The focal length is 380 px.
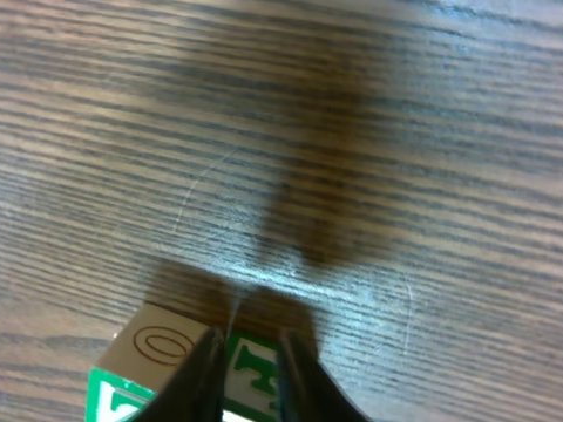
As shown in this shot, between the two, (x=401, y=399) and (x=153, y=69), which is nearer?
(x=153, y=69)

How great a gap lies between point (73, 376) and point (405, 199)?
141mm

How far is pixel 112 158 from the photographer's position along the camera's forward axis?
0.354 ft

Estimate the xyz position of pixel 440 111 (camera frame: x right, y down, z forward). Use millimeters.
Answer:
(37, -23, 91)

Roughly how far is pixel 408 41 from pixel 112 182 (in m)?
0.088

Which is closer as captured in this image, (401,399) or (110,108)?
(110,108)

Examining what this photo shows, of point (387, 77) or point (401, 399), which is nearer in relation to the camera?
point (387, 77)

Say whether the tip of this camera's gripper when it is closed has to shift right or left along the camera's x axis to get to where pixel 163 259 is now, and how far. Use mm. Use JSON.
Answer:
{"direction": "left", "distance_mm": 29}

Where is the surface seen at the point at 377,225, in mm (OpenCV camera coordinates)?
(25, 4, 103)

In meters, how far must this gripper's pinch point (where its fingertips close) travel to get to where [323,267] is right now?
0.031

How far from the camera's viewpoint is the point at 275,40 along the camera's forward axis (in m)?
0.091

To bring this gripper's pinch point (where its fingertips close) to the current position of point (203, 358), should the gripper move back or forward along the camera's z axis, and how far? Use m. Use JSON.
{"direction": "back", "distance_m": 0.021}

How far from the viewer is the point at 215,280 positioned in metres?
0.118

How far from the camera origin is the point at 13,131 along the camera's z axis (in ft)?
0.360

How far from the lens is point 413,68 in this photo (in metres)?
0.089

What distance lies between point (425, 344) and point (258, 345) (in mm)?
49

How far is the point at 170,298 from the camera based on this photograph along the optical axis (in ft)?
0.404

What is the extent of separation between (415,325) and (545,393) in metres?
0.041

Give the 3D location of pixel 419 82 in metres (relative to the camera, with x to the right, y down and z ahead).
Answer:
(0.031, -0.029, 0.090)

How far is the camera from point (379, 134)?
9.5 cm

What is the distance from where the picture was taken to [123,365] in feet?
0.331

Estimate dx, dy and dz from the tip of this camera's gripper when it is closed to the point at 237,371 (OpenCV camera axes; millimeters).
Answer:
(-4, 11, 14)

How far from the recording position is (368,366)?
12.0 cm

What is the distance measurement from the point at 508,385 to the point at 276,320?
0.069 m

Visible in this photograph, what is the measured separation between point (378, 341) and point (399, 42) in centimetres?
8.2
